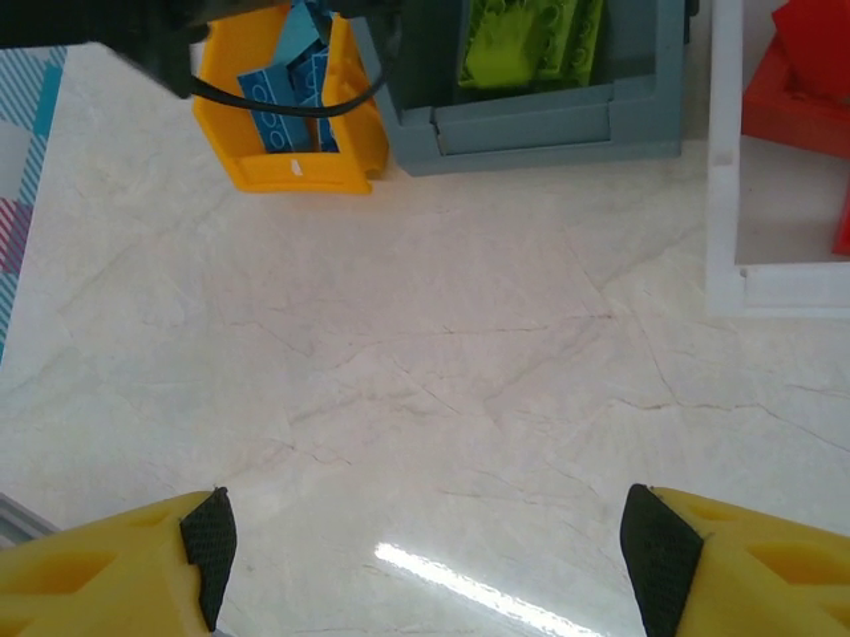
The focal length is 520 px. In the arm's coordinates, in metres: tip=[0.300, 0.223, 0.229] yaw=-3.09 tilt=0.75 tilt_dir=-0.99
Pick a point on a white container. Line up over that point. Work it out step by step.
White container: pixel (724, 199)
Going straight down, the gripper lands at: (595, 442)
Error right in the picture: about 0.065 m
Error up in the picture: about 0.098 m
Picture right, in the arm's axes = (cos(yaw), sin(yaw)) = (cos(-3.09), sin(-3.09)) = (-0.999, -0.052)
Picture up, in the arm's axes = (-sin(yaw), cos(yaw)) = (0.052, -0.999)
Move = error right * picture right + error up * picture up = 0.065 * (-0.999, -0.052) + 0.098 * (0.052, -0.999) = (-0.060, -0.101) m
Target = tip + move = (0.300, 0.223) + (-0.060, -0.101) = (0.240, 0.122) m
Distance to move = sqrt((-0.060)^2 + (-0.101)^2) = 0.117 m
Lined up before moving (within 0.02 m)? 0.117 >= 0.02, so no
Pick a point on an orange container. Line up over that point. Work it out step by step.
Orange container: pixel (286, 167)
Going straight down, the gripper lands at: (595, 442)
Error right in the picture: about -0.186 m
Error up in the picture: about 0.183 m
Picture right, in the arm's axes = (cos(yaw), sin(yaw)) = (cos(-3.09), sin(-3.09)) = (-0.999, -0.052)
Picture up, in the arm's axes = (-sin(yaw), cos(yaw)) = (0.052, -0.999)
Move = error right * picture right + error up * picture up = -0.186 * (-0.999, -0.052) + 0.183 * (0.052, -0.999) = (0.195, -0.173) m
Target = tip + move = (0.300, 0.223) + (0.195, -0.173) = (0.495, 0.050) m
Distance to move = sqrt(0.195^2 + (-0.173)^2) = 0.261 m
Lined up before moving (within 0.02 m)? 0.261 >= 0.02, so no
